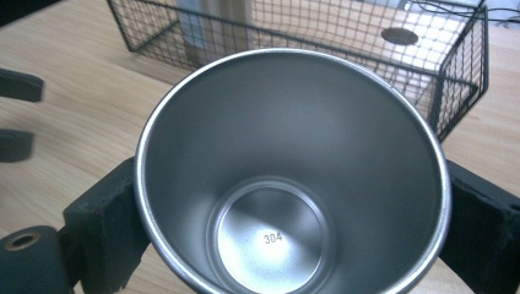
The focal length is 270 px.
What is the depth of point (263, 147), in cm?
10.7
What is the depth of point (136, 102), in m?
0.30
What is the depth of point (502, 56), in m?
0.34
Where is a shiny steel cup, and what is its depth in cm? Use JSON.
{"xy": [293, 184], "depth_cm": 11.9}
